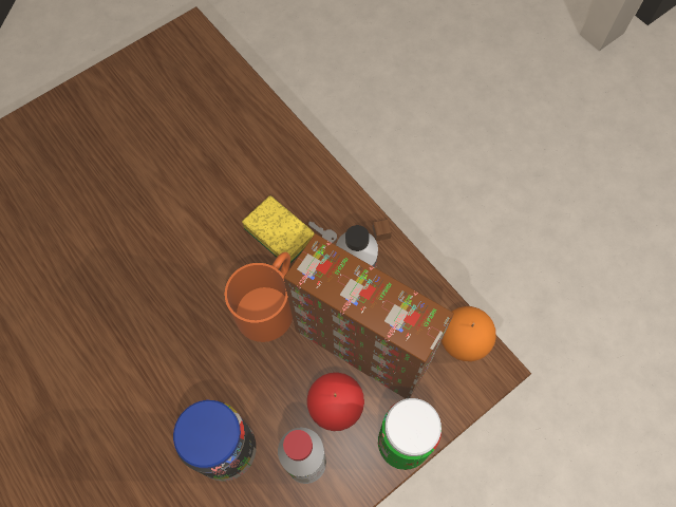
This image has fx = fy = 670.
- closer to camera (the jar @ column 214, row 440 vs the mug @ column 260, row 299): The jar.
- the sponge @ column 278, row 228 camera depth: 94.5cm.
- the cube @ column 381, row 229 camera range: 94.7cm.
